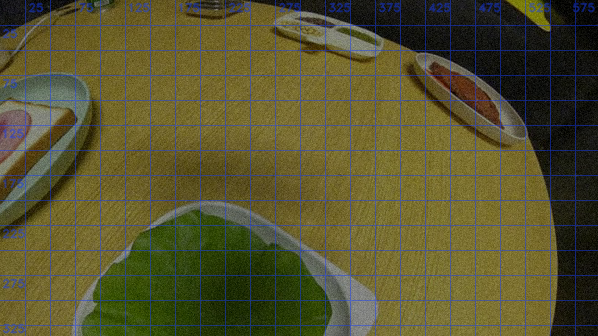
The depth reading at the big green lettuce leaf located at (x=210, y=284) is 140 mm.
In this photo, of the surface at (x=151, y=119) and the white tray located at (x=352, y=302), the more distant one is the surface at (x=151, y=119).
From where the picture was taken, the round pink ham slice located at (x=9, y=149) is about 158 mm away.
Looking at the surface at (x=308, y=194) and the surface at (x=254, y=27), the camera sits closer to the surface at (x=308, y=194).
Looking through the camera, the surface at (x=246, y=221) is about 180 mm away.
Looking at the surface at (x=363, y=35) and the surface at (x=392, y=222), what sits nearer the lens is the surface at (x=392, y=222).
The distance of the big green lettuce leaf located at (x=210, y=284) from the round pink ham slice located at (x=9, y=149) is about 209 mm.
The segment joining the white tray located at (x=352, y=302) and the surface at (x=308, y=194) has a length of 97 mm.
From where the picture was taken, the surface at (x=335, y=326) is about 151 mm away.
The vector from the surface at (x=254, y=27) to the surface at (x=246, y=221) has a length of 399 mm.
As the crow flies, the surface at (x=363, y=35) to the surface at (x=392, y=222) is 382 mm.
